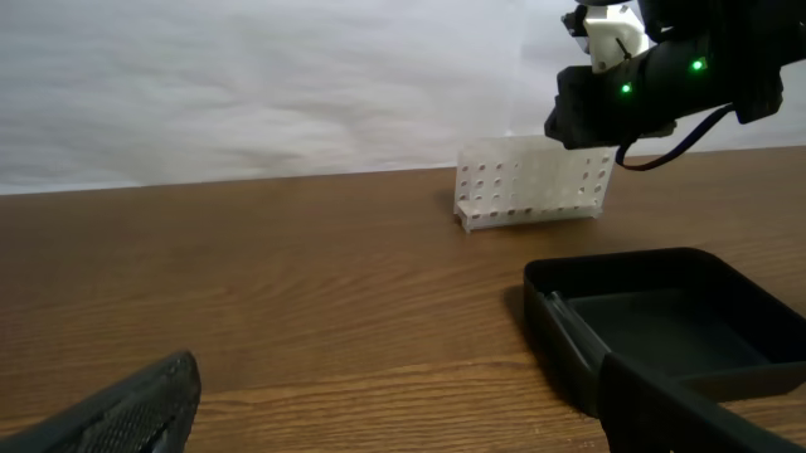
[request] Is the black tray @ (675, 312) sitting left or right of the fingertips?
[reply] right
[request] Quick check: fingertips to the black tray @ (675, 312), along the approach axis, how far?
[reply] 234 millimetres
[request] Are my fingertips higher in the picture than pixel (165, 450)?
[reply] yes
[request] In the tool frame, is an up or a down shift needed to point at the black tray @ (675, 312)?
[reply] down
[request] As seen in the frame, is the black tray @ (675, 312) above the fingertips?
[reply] yes
